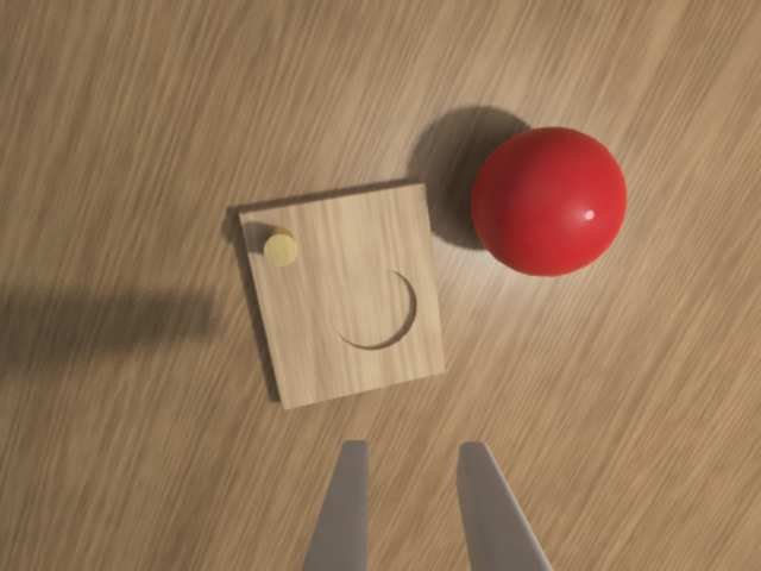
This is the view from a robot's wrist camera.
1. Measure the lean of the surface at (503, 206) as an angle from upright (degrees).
28
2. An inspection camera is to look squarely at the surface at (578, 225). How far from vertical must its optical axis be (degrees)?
9
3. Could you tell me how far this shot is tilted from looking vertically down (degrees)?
21
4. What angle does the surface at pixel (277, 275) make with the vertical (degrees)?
90
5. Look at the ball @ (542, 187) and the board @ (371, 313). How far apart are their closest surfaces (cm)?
2
